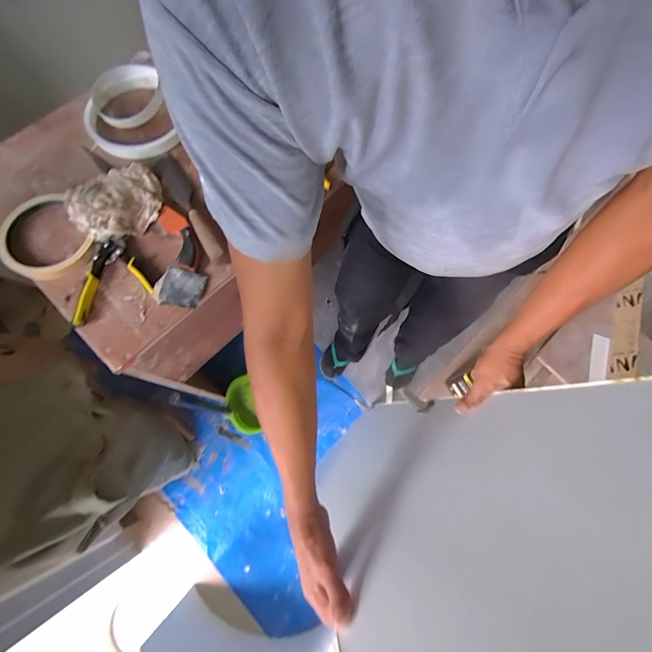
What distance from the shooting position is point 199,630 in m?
0.912

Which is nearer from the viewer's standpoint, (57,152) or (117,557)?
(57,152)

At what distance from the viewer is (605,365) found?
1.295 m

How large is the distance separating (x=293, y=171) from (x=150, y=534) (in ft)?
4.653

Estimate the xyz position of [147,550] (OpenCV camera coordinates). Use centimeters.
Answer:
(-66.8, 83.8, 117.8)

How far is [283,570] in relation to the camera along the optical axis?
1134 mm

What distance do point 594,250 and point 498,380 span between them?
20.5 cm

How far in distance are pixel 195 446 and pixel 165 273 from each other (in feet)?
2.925

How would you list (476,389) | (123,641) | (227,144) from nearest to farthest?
(227,144)
(476,389)
(123,641)

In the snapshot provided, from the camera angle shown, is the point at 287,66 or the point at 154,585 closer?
the point at 287,66

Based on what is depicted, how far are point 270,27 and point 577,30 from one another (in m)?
0.142

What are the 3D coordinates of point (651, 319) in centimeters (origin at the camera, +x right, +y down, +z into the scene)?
(140.4, -2.7, 135.9)

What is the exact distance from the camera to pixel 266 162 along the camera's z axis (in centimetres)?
21.5

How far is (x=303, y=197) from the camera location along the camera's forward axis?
0.804 feet

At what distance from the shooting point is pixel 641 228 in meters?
0.336

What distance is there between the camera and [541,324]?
432mm

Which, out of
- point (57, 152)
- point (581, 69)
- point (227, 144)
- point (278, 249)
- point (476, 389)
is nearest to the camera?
point (581, 69)

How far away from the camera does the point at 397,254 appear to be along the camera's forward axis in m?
0.487

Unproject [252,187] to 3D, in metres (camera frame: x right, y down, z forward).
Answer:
(-0.053, -0.100, 0.227)

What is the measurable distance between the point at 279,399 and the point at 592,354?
1514 mm

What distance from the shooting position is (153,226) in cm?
64.5

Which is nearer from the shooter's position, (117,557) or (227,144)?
(227,144)

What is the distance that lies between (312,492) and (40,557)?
0.733m
